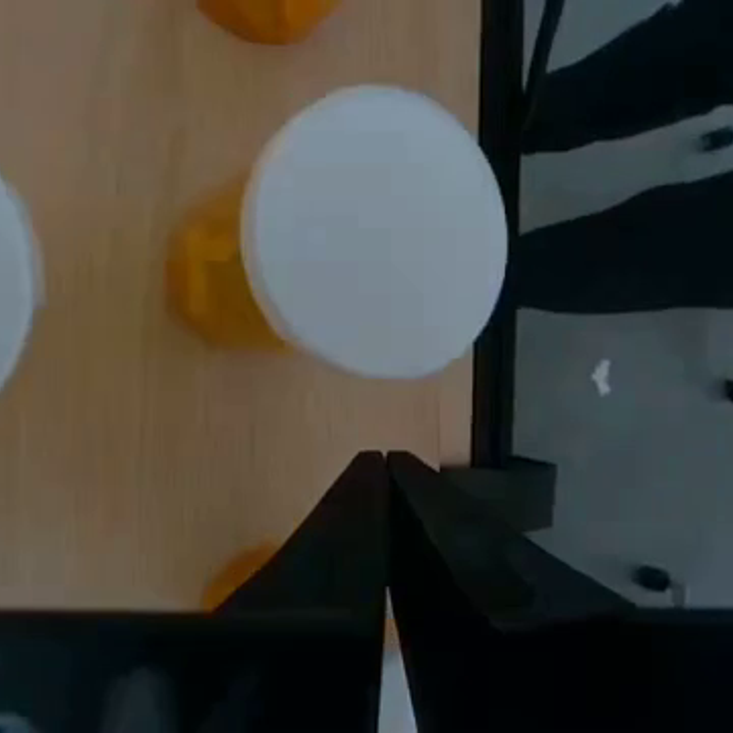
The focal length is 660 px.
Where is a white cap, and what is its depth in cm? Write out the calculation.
Location: (373, 224)
Edges: (374, 86), (374, 375)
Size in pixels = 375 - 86 = 289 px
Actual size ~ 4.3 cm
Depth = focal length * actual size / size in pixels = 660 * 4.3 / 289 = 9.8 cm
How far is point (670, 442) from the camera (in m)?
1.48
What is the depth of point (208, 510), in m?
0.17
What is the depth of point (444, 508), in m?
0.08
